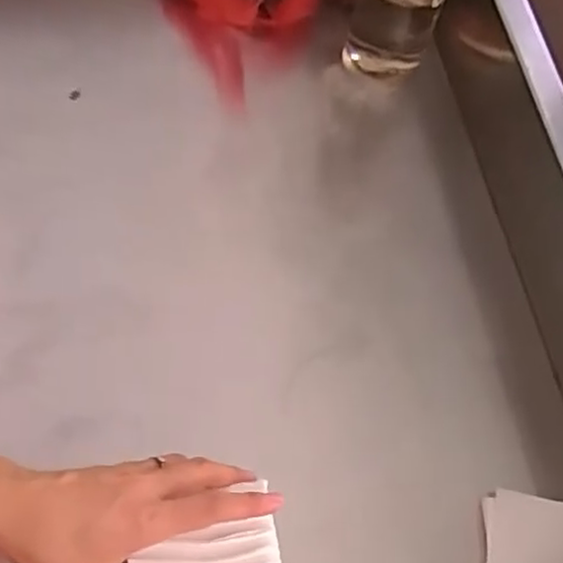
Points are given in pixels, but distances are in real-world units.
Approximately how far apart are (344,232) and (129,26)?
1.053 ft

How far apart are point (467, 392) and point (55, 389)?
0.35m

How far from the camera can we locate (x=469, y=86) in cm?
83.1

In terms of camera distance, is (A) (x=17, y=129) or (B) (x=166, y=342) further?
(A) (x=17, y=129)

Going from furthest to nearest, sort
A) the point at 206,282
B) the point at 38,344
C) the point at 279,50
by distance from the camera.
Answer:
the point at 279,50
the point at 206,282
the point at 38,344

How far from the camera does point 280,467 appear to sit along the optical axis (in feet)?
1.80

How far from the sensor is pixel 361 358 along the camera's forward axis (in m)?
0.61

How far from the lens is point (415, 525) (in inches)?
21.03

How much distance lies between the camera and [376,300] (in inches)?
25.35

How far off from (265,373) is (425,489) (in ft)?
0.53

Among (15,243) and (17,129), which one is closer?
(15,243)

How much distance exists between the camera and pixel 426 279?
0.66 m

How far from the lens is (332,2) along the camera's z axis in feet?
2.56

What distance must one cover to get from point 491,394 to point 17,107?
1.720 ft

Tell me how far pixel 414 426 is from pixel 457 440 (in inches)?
1.46

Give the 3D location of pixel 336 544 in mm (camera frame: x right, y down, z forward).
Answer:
(43, 209, 527)

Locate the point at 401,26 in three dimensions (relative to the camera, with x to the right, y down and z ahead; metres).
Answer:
(0.117, -0.248, 0.742)

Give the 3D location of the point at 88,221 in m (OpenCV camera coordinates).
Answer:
(-0.177, -0.052, 0.638)

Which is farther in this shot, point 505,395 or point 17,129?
point 17,129

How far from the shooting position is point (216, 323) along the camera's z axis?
1.983 ft

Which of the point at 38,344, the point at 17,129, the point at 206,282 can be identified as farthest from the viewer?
the point at 17,129

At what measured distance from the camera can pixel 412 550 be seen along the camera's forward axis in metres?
0.53

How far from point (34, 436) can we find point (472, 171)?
0.48 m
